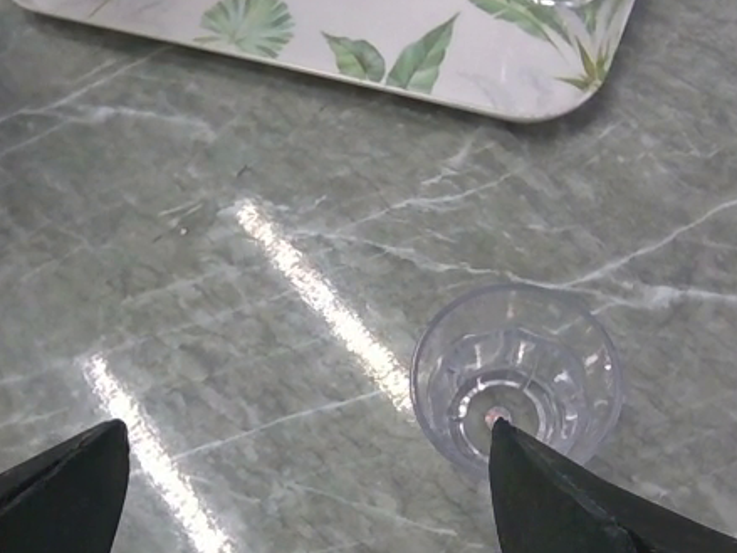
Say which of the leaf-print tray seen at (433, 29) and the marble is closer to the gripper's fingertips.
marble
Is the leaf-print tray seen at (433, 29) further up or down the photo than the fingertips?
up
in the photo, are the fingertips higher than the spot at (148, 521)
yes
